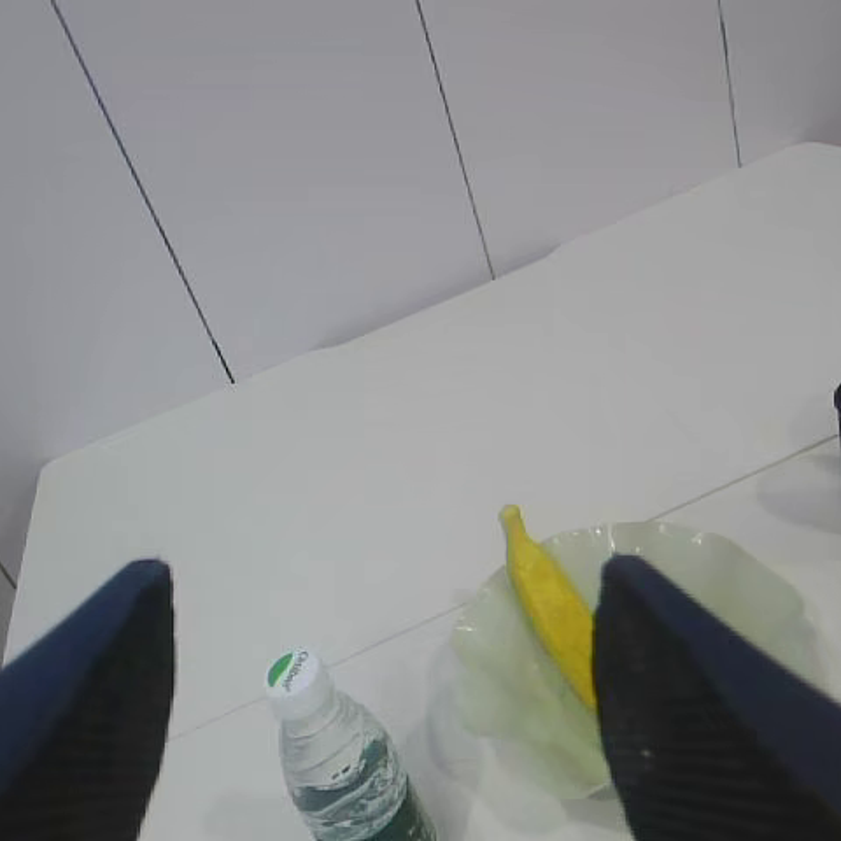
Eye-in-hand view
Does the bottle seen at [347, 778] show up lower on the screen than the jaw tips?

Yes.

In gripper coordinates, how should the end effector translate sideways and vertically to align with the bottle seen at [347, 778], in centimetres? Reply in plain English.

The sideways and vertical offset from the gripper's axis to the bottle seen at [347, 778] is 1.3 centimetres to the left and 26.1 centimetres down.

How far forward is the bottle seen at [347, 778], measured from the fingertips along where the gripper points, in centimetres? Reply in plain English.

For the fingertips to be even with the bottle seen at [347, 778], the arm must advance 23.3 centimetres.

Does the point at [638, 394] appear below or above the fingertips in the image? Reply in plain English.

The point at [638, 394] appears above the fingertips in the image.

